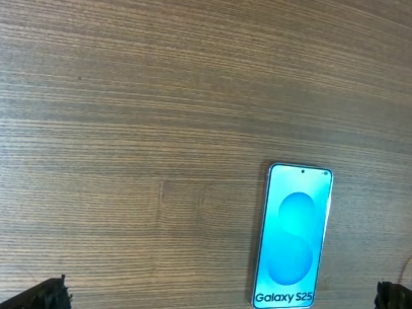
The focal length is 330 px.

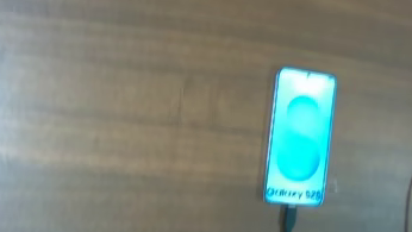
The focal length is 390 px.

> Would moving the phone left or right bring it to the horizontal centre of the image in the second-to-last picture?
Left.
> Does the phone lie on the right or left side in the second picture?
Right.
